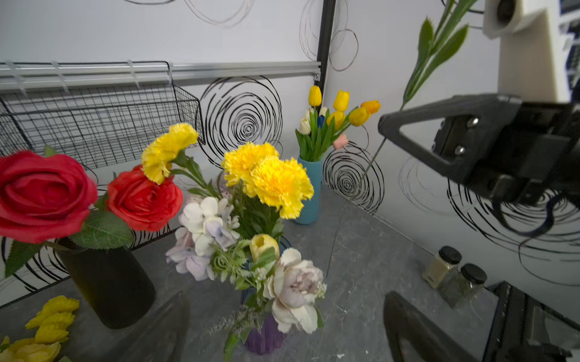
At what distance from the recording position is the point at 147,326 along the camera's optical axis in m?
0.070

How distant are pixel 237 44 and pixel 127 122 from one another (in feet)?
1.103

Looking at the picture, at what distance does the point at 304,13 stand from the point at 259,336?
82.7 cm

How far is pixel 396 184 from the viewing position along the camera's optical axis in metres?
0.697

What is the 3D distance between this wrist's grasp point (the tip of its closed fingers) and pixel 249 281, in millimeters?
112

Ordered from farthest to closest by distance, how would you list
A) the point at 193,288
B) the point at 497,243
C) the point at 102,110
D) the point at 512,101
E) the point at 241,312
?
the point at 497,243
the point at 193,288
the point at 102,110
the point at 241,312
the point at 512,101

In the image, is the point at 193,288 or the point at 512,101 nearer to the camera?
the point at 512,101

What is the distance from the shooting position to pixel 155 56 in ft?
1.485

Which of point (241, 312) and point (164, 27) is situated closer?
point (241, 312)

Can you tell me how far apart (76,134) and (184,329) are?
20.95 inches

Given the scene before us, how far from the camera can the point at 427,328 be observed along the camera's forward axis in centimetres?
6.9

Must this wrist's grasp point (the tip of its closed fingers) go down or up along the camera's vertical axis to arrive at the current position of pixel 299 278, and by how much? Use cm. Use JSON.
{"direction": "down", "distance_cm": 3.5}

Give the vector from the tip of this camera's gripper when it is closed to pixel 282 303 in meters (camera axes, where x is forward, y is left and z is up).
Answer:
(0.091, 0.005, -0.053)

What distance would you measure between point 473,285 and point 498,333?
12.0 cm

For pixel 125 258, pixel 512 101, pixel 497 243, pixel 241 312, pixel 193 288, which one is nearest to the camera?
pixel 512 101

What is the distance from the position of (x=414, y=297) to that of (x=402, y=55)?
0.609m

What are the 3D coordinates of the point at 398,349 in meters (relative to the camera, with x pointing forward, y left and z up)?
(0.082, -0.045, -0.063)

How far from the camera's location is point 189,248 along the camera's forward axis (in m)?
0.216

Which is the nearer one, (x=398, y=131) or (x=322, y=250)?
(x=398, y=131)

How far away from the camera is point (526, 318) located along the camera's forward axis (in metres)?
0.474

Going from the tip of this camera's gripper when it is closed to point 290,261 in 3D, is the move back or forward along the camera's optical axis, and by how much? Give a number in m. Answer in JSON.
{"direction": "forward", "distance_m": 0.113}

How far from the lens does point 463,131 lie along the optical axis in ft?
0.532

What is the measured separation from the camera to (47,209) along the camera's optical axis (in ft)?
0.452

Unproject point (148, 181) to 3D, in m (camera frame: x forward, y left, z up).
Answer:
(0.231, 0.159, 0.001)

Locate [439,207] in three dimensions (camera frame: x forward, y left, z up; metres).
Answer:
(0.616, -0.459, -0.068)

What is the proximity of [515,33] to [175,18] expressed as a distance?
567 millimetres

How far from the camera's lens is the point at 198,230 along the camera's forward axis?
0.216 meters
